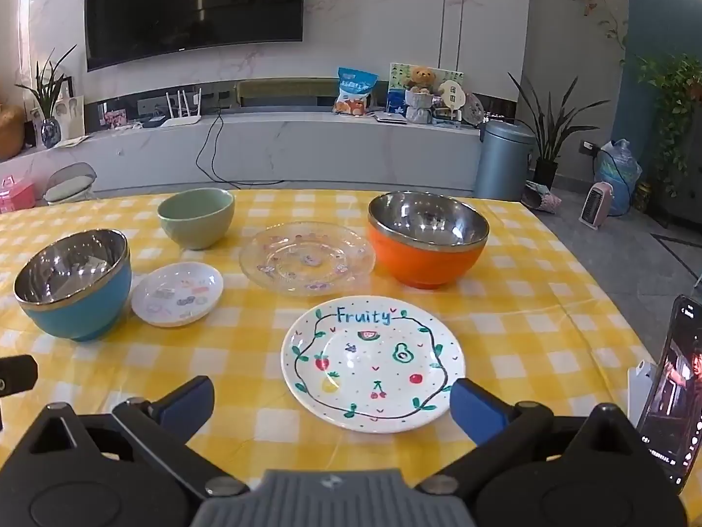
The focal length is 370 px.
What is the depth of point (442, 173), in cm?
170.4
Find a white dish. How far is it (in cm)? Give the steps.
Pixel: (367, 364)
Opposite edges: (281, 364), (464, 364)
Size in the image = 464 − 281 = 183 px
Actual size ≈ 14.6 cm
Depth = focal length × actual size ÷ size in the image = 370 × 14.6 ÷ 183 = 29.5 cm
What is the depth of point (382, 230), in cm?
34.2
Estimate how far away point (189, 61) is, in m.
1.548
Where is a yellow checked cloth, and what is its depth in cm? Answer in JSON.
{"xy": [538, 331], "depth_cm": 33.1}
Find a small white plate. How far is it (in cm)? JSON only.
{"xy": [180, 293], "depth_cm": 35.5}
